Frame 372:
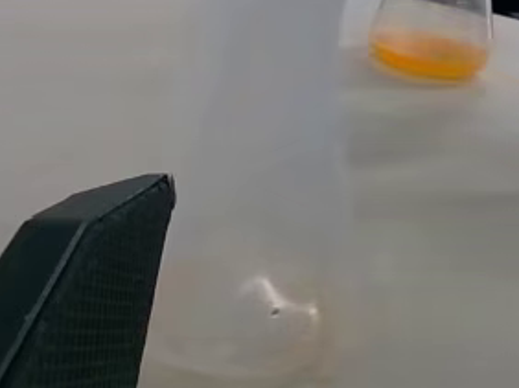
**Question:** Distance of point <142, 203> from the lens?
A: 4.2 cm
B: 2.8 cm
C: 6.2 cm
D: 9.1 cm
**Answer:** D

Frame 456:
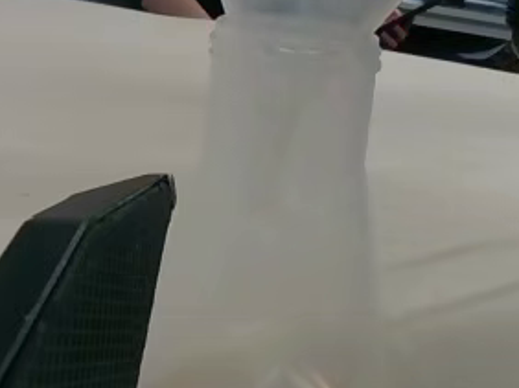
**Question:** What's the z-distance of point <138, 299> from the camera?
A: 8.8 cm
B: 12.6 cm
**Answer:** A

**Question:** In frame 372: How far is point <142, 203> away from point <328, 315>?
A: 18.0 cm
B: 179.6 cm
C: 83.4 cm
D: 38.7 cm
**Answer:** A

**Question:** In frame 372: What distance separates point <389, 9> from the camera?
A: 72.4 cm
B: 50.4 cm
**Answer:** B

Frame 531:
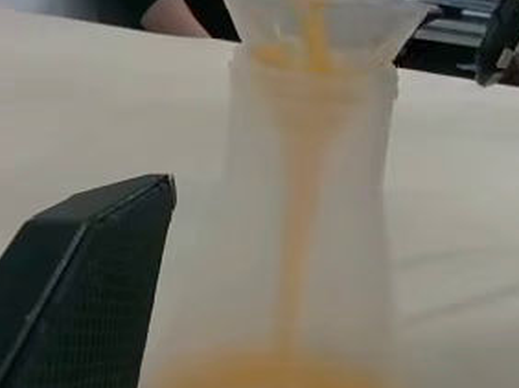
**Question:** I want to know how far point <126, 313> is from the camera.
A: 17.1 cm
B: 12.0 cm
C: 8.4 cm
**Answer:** C

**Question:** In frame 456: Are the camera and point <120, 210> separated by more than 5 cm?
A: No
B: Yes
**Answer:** B

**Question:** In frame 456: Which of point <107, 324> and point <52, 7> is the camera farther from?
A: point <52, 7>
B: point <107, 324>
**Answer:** A

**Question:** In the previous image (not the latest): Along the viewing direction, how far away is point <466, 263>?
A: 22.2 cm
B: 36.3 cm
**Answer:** B

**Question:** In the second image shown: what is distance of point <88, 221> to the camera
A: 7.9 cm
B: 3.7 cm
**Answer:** A

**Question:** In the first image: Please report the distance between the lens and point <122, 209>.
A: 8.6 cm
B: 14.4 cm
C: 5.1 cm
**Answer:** A

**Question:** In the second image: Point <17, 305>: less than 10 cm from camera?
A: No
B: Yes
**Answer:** B

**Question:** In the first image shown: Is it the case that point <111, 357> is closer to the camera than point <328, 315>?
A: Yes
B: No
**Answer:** A

